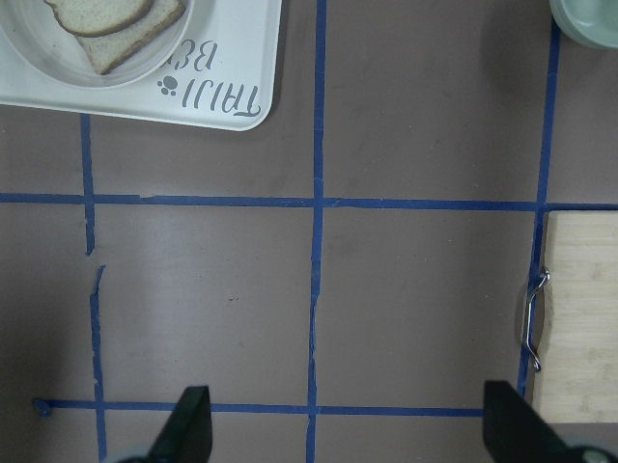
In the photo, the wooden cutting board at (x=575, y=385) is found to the right of the gripper.
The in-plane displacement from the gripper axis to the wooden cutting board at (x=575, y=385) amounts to 28 centimeters right and 15 centimeters down.
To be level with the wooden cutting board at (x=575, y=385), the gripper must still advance 32 centimeters.
